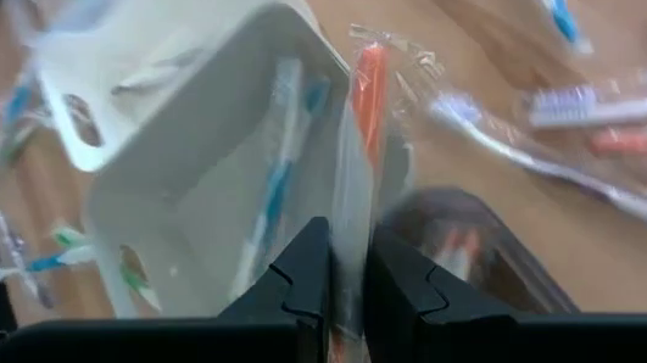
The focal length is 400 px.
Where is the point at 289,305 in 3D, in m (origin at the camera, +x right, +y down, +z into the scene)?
(-0.005, 0.019, 0.062)

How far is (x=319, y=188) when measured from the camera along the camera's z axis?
10.57 inches

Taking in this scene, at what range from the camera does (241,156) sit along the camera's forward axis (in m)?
0.301

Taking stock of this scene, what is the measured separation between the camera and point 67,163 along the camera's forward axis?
0.394 metres

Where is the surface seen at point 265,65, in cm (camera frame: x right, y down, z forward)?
(-3.8, -7.5, 25.3)

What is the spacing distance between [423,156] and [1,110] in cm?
49.5

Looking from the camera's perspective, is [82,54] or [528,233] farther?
[82,54]

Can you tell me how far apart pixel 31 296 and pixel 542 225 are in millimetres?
449

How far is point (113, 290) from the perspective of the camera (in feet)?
0.793

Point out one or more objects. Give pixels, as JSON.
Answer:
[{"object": "orange-handled wrapped toothbrush", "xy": [369, 89]}]

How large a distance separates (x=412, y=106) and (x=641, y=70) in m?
0.120

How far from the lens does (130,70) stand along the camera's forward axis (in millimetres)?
353

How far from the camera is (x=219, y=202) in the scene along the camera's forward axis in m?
0.305

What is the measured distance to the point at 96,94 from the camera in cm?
33.2

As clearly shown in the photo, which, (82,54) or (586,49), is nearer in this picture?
(586,49)

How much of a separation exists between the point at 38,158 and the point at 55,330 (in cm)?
47.6

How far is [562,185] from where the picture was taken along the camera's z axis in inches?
8.51
